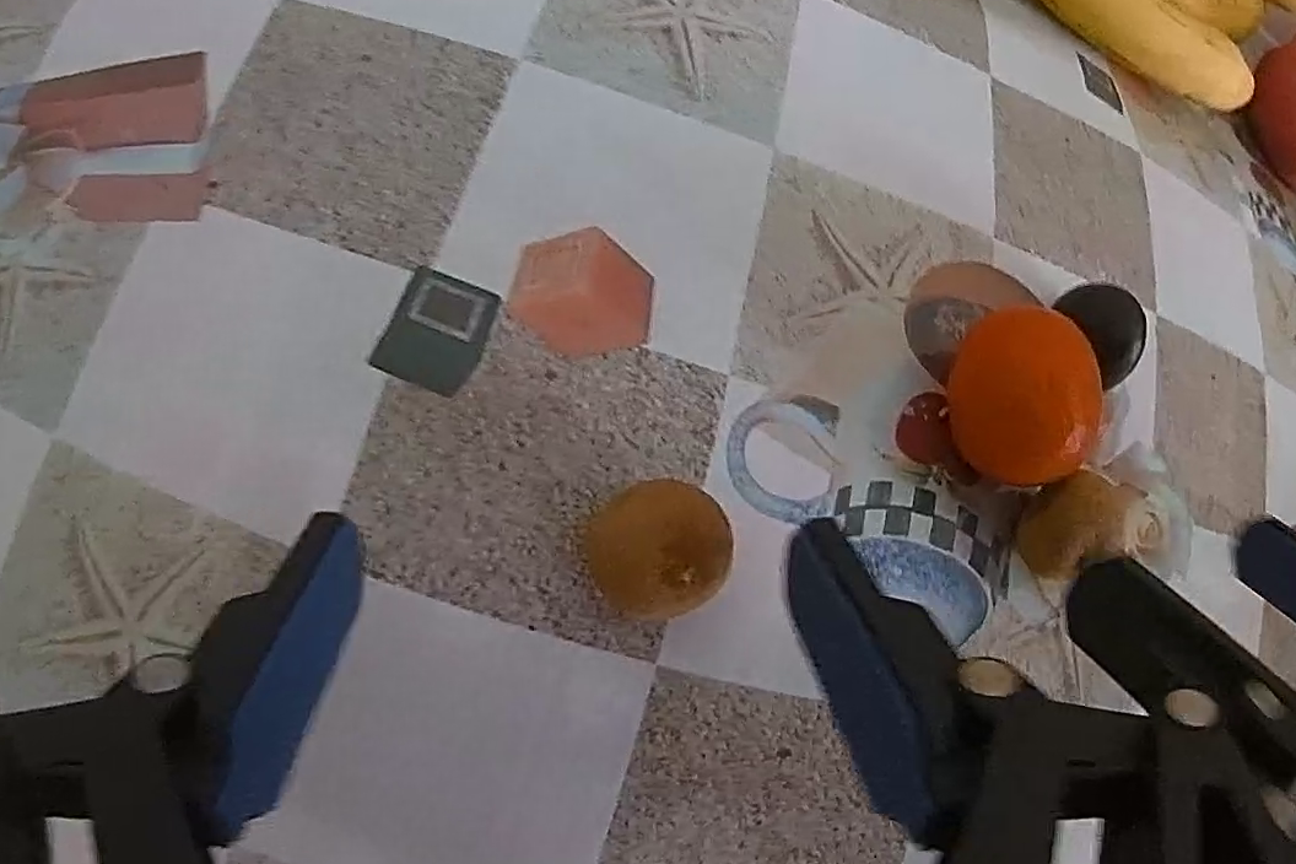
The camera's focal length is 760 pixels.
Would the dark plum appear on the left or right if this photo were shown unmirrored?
Right.
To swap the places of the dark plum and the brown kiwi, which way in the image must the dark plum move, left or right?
Left.
